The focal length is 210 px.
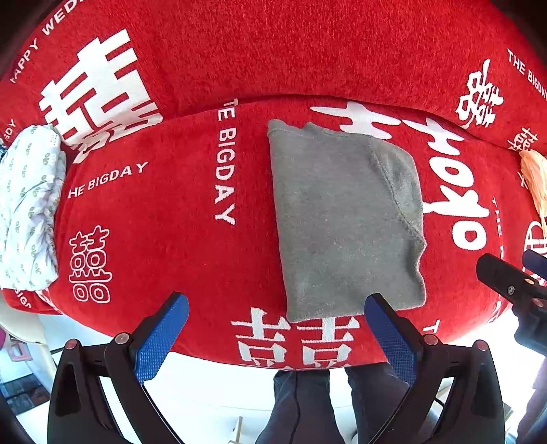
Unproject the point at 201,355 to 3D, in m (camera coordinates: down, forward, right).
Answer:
(0.234, 0.340, -0.141)

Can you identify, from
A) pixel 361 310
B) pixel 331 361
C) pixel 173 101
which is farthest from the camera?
pixel 173 101

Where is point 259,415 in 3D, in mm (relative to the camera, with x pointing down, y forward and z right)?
(907, 763, -80)

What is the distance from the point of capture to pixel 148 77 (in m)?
0.288

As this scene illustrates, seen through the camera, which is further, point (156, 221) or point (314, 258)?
point (156, 221)

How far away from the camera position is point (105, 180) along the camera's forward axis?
376mm

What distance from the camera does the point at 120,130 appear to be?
411 millimetres

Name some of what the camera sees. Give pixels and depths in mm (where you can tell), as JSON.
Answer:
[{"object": "white patterned cloth", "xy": [27, 205]}, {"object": "red sofa seat", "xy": [171, 239], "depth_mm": 350}, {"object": "grey knit garment", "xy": [345, 219], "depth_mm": 268}]

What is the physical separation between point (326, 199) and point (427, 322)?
292mm

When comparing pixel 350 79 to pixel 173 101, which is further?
pixel 173 101

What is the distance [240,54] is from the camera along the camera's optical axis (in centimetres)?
25.4

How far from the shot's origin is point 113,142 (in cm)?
40.0

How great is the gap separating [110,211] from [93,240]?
0.082m

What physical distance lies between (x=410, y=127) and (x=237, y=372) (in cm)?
109.7

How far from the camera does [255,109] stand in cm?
36.4

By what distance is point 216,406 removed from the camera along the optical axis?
79.8 centimetres

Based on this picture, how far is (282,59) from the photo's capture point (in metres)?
0.262

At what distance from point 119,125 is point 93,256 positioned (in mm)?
330
